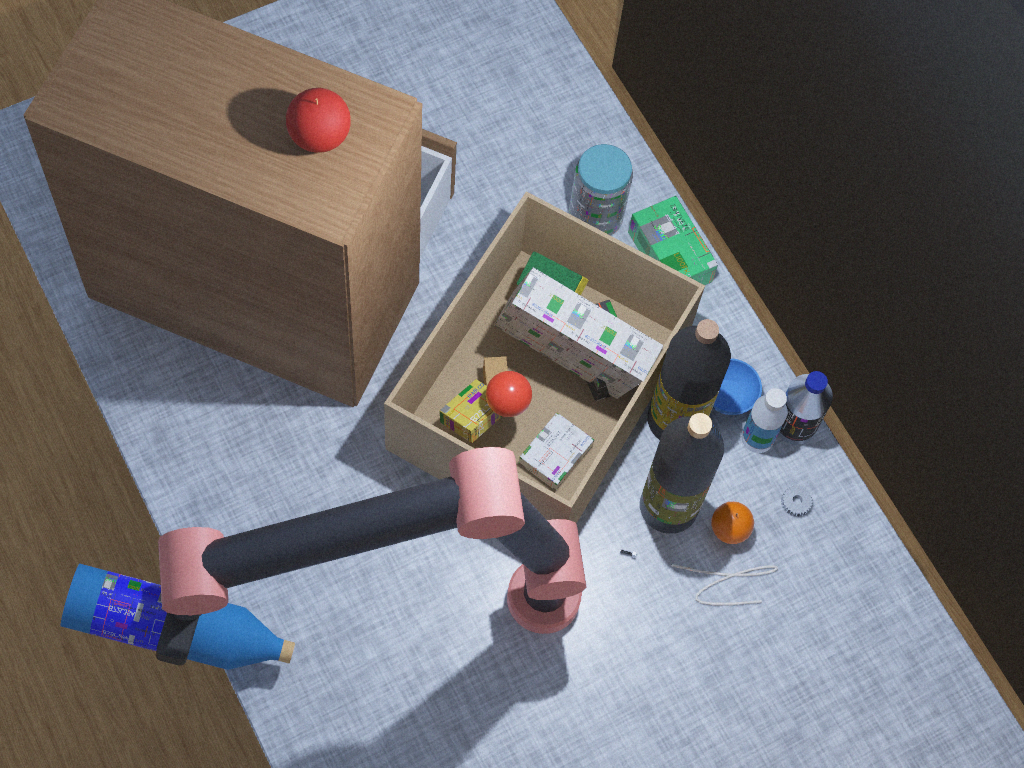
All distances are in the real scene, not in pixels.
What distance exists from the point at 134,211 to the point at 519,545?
2.243ft

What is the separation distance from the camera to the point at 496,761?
8.173 ft

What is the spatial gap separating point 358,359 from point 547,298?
11.16 inches

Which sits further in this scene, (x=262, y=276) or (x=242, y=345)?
(x=242, y=345)

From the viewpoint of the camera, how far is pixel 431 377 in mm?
2681

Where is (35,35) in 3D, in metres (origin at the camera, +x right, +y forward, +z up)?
(-0.986, 3.734, 0.721)

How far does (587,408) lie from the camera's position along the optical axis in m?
2.713

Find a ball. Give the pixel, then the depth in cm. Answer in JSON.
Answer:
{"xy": [508, 394], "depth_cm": 255.6}

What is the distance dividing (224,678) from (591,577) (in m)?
0.899

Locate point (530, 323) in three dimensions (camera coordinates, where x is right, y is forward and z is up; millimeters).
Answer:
(26, 2583, 87)

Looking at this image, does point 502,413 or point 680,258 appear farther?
point 680,258

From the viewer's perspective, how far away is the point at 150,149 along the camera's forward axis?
2.278 metres

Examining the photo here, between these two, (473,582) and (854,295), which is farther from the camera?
(854,295)

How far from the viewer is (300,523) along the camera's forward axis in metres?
2.180

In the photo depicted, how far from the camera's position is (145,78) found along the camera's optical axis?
2.321 metres

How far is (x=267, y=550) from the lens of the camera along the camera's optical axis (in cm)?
217.6

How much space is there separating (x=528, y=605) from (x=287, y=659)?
1.133 feet

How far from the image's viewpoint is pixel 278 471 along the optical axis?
8.687 feet
